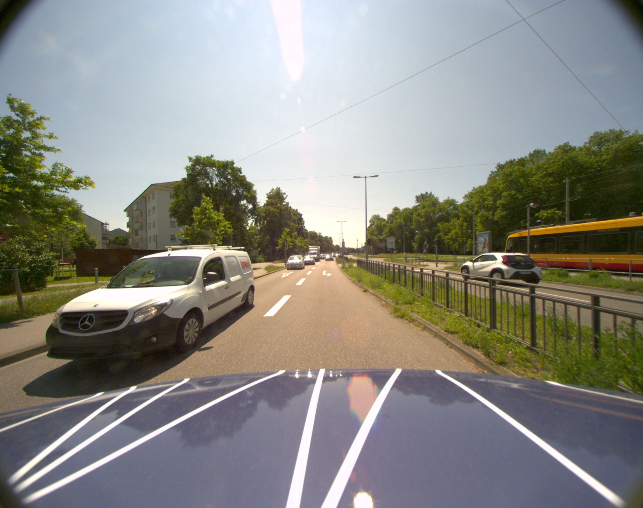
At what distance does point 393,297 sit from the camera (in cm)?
720

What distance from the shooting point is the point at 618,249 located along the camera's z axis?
49.6 ft

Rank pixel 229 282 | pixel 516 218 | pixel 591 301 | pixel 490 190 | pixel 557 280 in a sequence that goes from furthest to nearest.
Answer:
pixel 490 190
pixel 516 218
pixel 557 280
pixel 591 301
pixel 229 282

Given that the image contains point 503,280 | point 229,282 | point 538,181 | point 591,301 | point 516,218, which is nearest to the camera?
point 229,282

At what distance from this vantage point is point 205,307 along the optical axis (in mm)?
4318

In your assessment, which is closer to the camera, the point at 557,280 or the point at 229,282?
the point at 229,282

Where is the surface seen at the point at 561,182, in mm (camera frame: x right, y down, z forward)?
(46575, -14346, 44043)

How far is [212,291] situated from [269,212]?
42.9 metres

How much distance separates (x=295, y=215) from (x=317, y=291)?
57.2m

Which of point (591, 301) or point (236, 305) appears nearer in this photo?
point (236, 305)

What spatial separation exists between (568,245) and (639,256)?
6.74 meters

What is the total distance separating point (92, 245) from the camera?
29.6m

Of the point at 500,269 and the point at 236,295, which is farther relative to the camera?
the point at 500,269

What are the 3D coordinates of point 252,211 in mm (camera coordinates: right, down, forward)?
(-8590, -5551, 27784)

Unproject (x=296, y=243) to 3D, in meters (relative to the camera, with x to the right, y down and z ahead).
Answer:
(-5.79, -2.81, 49.25)

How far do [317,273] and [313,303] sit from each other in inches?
432

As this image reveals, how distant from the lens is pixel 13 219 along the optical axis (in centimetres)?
609

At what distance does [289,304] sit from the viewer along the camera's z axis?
7627 millimetres

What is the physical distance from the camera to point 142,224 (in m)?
47.0

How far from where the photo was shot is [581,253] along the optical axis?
15361 mm

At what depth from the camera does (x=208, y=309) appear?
4.42m

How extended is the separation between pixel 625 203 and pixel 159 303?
6464 centimetres

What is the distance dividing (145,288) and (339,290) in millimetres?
6984
